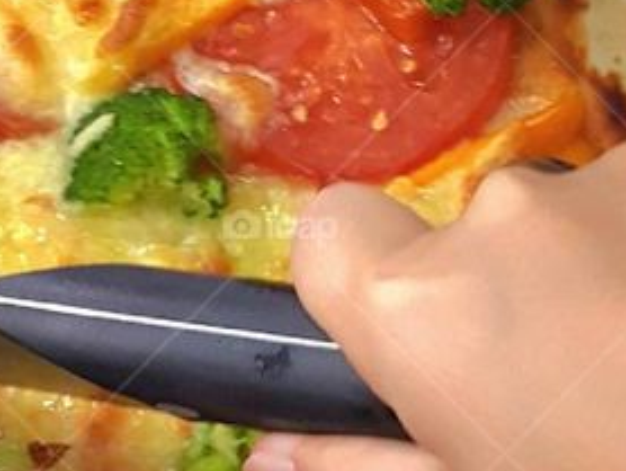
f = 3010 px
Camera-to-point at 73,34 range?
a: 118.6 centimetres
b: 57.8 centimetres
c: 28.2 centimetres
=> b
Camera-to-point at 7,116 range?
a: 124.6 centimetres
b: 269.7 centimetres
c: 57.6 centimetres
=> c
Please estimate how far the tomato slice at pixel 365,77 lies from the point at 7,116.
a: 13.6 centimetres
b: 27.1 centimetres
c: 53.9 centimetres
d: 6.9 centimetres
=> d
In this picture, how far from the camera is the tomato slice at pixel 365,77?
a: 57.4 centimetres
b: 85.7 centimetres
=> a
Camera-to-point at 530,50 range?
a: 82.7 centimetres
b: 28.4 centimetres
c: 40.5 centimetres
d: 57.9 centimetres
=> d
What's the distance to the point at 91,16 from the camera position?
a: 57.7 centimetres
b: 114.9 centimetres
c: 228.6 centimetres
=> a
